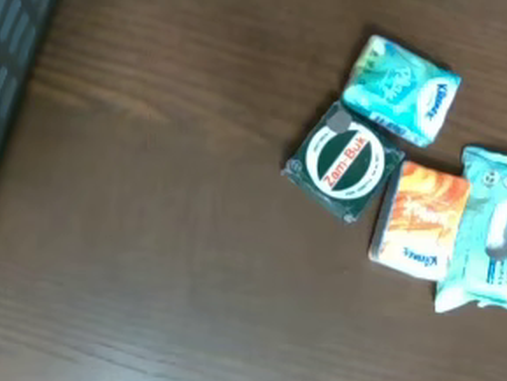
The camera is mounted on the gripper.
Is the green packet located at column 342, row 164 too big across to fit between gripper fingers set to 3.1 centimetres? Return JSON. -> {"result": true}
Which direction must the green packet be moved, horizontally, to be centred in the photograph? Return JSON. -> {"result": "left"}
